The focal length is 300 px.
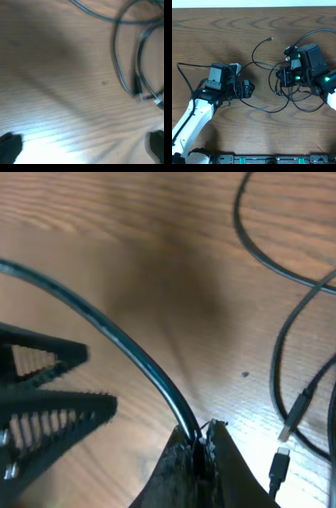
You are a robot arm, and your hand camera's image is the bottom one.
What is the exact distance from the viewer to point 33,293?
1.436 ft

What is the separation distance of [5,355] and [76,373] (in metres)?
0.142

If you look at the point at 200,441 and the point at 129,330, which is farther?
the point at 129,330

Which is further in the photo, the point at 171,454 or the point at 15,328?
the point at 15,328

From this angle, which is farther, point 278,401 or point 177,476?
point 278,401

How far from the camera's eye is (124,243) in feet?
1.156

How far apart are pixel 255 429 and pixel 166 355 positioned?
112 mm

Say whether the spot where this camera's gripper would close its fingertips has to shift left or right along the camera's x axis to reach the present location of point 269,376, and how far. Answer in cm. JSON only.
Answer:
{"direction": "right", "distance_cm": 7.8}

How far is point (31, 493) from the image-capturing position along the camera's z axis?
406 mm

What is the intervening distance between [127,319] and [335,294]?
0.688 feet

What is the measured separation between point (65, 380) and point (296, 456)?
28.0cm

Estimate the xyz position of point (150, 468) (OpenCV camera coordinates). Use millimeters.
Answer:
(-18, 130, 309)

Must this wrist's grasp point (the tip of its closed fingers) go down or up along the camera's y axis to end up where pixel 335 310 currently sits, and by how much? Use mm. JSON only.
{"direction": "up", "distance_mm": 57}

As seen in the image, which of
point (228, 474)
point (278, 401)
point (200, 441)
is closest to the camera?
point (228, 474)

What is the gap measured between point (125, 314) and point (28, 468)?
19.8 centimetres

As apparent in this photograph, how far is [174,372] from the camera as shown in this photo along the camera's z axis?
0.302m

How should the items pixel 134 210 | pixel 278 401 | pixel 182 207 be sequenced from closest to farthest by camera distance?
pixel 278 401
pixel 182 207
pixel 134 210

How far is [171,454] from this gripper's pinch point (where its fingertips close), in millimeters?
19

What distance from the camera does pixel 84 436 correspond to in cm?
19.3

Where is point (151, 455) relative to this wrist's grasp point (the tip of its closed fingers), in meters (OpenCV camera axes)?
(-0.024, 0.082, 0.214)

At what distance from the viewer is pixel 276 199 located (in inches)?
10.14

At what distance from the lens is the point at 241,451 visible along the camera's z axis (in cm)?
25.7

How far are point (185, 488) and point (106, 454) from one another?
0.994ft

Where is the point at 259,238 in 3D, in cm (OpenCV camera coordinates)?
(8.2, -9.0, 26.4)

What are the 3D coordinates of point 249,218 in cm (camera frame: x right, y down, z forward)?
(7.5, -11.1, 27.0)

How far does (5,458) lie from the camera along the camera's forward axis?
0.543ft

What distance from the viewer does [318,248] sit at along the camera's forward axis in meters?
0.235
